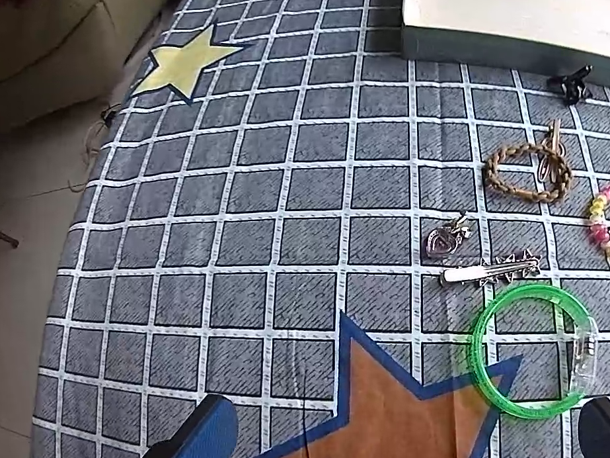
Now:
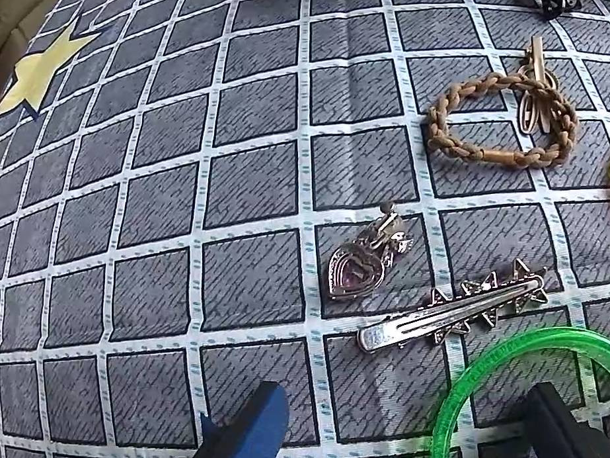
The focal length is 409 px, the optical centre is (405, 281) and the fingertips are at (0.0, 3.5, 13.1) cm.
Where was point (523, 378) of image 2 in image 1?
[523, 312]
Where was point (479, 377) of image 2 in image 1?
[500, 307]
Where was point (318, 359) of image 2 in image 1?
[417, 286]
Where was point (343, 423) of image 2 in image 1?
[425, 322]
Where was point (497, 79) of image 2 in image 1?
[529, 146]
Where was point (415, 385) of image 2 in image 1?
[466, 306]
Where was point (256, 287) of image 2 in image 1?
[384, 245]
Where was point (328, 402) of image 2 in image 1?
[418, 309]
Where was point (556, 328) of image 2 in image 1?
[543, 288]
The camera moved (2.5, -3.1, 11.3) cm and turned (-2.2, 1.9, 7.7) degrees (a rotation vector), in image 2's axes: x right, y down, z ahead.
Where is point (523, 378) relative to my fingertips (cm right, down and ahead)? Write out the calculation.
In image 1: (523, 312)
Lens distortion: small
Corrected for the turn = (523, 312) rotated by (2.2, -1.9, -7.7) degrees = (510, 281)
Parallax in y = 281 - 378 = -97 px
Pixels from centre = 281 - 281 = 0 px
Depth = (focal length * move down - pixels from centre * move ahead) / parallax = (409 * (-3.1) - 0 * 11.3) / (-97) = (-1267.9 - 0) / (-97) = -1267.9 / (-97) = 13.1 cm
Right of the camera ~ 4.0 cm
Down from the camera ~ 3.3 cm
From the fingertips = (right, down, depth) - fingertips = (4.0, 3.3, 13.1) - (0.0, 3.5, 13.1) = (4.0, -0.2, 0.0) cm
Is that point where the fingertips would close? maybe
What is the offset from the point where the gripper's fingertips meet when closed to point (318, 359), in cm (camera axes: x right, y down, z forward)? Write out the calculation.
In image 1: (417, 286)
Lens distortion: small
Corrected for the turn = (417, 286) rotated by (2.2, -1.9, -7.7) degrees = (403, 270)
Parallax in y = 270 - 359 = -89 px
Pixels from centre = 270 - 281 = -11 px
Depth = (focal length * move down - pixels from centre * move ahead) / parallax = (409 * (-3.1) - (-11) * 11.3) / (-89) = (-1267.9 - (-124.3)) / (-89) = -1143.6 / (-89) = 12.8 cm
Right of the camera = (x - centre x) * depth / focal length = (318 - 405) * 12.8 / 409 = -2.7 cm
Down from the camera = (y - centre y) * depth / focal length = (359 - 281) * 12.8 / 409 = 2.4 cm
From the fingertips = (right, down, depth) - fingertips = (-2.7, 2.4, 12.8) - (0.0, 3.5, 13.1) = (-2.7, -1.1, -0.3) cm
Is that point where the fingertips would close? maybe
